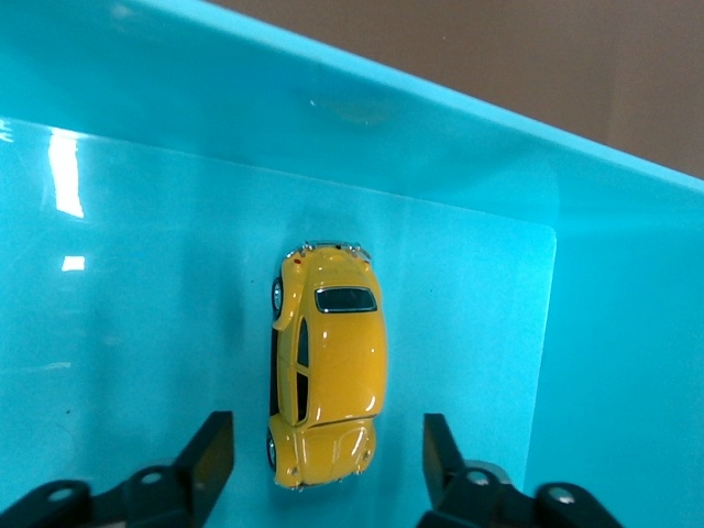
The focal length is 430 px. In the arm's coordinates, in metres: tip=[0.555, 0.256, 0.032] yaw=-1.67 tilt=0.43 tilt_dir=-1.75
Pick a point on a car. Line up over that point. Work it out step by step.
Car: pixel (329, 370)
Going straight down, the gripper lands at: (323, 423)
Offset right in the image: about 0.002 m
Offset up in the image: about 0.022 m
Image right, in the arm's axes = (cos(yaw), sin(yaw)) = (cos(-1.67), sin(-1.67)) = (-0.099, -0.995)
Image up, in the arm's axes = (-sin(yaw), cos(yaw)) = (0.995, -0.099)
Move = offset right * image right + offset up * image up = 0.002 * (-0.099, -0.995) + 0.022 * (0.995, -0.099) = (0.022, -0.004) m
Goal = tip + move = (0.555, 0.256) + (0.022, -0.004) = (0.577, 0.252) m
Length of the move = sqrt(0.022^2 + (-0.004)^2) = 0.022 m
Already lined up (within 0.02 m)? 0.022 >= 0.02, so no
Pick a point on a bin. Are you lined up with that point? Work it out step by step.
Bin: pixel (329, 122)
Going straight down, the gripper lands at: (323, 423)
Offset right in the image: about -0.006 m
Offset up in the image: about 0.110 m
Image right, in the arm's axes = (cos(yaw), sin(yaw)) = (cos(-1.67), sin(-1.67)) = (-0.099, -0.995)
Image up, in the arm's axes = (-sin(yaw), cos(yaw)) = (0.995, -0.099)
Move = offset right * image right + offset up * image up = -0.006 * (-0.099, -0.995) + 0.110 * (0.995, -0.099) = (0.110, -0.005) m
Goal = tip + move = (0.555, 0.256) + (0.110, -0.005) = (0.665, 0.251) m
Length of the move = sqrt(0.110^2 + (-0.005)^2) = 0.110 m
Lined up (within 0.02 m)? 0.110 >= 0.02, so no
